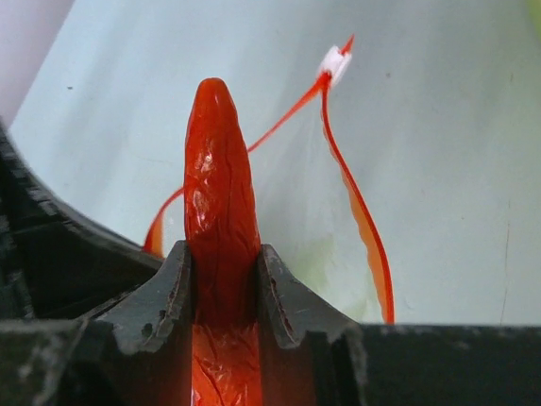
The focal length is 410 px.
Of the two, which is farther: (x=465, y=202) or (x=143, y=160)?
(x=143, y=160)

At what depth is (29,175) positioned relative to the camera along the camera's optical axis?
12.4cm

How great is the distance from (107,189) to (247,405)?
417 mm

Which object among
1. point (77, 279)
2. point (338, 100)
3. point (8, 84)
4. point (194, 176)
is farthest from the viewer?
point (8, 84)

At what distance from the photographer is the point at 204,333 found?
0.13m

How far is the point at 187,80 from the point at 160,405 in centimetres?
48.8

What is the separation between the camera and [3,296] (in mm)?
119

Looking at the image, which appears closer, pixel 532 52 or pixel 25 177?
pixel 25 177

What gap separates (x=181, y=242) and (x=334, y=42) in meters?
0.38

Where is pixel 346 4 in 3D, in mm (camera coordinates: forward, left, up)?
(466, -84, 223)

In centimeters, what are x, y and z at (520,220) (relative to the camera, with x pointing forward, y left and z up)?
(34.5, -20.0, -1.4)

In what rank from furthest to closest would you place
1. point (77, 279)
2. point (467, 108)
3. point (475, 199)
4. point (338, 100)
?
point (338, 100), point (467, 108), point (475, 199), point (77, 279)

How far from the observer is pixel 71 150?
53.2 cm

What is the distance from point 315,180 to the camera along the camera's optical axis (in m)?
0.41

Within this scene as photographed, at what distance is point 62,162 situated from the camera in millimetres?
530

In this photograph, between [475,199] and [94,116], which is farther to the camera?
[94,116]

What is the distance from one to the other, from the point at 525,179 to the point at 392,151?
0.11m

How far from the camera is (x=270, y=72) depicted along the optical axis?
470 millimetres

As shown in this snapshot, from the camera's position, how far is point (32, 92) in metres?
0.60

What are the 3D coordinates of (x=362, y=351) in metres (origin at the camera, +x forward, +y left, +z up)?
(0.042, -0.009, -0.015)

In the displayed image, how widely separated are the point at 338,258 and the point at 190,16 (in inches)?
15.08

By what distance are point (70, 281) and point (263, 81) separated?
0.37m

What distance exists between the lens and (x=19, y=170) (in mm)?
121
